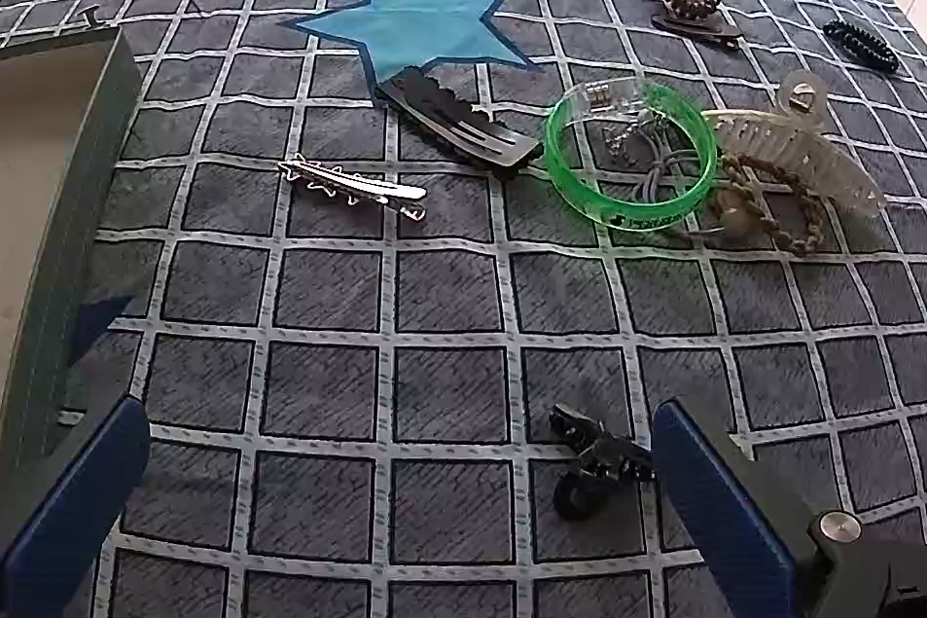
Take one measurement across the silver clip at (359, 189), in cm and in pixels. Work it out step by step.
True size ~ 5.9 cm
Opposite edges: (279, 169), (419, 204)
Size in pixels = sqrt((419 - 279)**2 + (204 - 169)**2) = 144 px
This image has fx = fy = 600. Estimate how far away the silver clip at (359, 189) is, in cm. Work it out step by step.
Distance = focal length * true size / size in pixels = 600 * 5.9 / 144 = 24.6 cm
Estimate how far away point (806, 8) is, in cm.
35.1
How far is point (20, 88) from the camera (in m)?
0.26
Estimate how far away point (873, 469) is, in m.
0.16
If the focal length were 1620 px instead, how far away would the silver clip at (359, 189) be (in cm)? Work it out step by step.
Distance = focal length * true size / size in pixels = 1620 * 5.9 / 144 = 66.4 cm
